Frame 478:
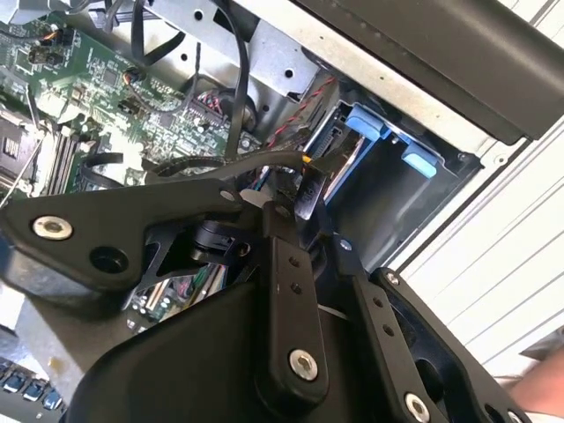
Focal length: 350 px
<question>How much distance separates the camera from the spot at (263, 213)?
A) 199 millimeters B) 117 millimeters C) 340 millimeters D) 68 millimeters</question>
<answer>B)</answer>
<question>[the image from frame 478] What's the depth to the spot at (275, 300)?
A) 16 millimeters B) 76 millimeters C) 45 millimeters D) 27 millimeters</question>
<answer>B)</answer>
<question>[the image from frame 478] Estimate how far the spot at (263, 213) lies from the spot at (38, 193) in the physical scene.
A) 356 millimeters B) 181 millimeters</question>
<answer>A)</answer>
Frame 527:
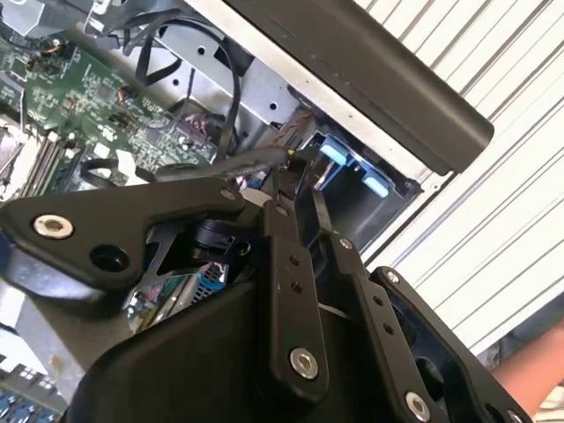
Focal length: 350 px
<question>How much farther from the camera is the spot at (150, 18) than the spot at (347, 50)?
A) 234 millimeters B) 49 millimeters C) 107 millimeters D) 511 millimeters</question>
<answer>B)</answer>
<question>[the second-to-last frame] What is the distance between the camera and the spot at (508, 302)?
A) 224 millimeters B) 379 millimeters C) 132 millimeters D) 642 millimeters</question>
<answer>B)</answer>
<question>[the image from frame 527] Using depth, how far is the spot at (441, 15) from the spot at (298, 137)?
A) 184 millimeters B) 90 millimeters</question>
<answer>A)</answer>
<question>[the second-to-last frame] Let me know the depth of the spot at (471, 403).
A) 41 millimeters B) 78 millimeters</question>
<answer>B)</answer>
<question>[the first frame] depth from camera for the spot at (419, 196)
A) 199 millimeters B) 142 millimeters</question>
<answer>A)</answer>
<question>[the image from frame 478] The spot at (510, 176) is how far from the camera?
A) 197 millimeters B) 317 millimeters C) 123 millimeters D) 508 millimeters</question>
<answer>B)</answer>
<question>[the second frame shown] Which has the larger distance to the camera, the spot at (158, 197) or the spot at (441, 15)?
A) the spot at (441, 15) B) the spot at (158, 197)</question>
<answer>A)</answer>
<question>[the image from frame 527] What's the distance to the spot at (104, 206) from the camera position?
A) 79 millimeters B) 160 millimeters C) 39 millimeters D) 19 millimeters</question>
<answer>A)</answer>
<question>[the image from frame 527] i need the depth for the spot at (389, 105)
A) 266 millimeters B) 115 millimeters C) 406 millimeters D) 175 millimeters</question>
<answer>D)</answer>
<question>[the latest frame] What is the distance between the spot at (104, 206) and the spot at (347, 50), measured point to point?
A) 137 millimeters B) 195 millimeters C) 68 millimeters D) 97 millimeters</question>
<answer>A)</answer>
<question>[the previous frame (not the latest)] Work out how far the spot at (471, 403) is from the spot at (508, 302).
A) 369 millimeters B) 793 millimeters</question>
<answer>A)</answer>
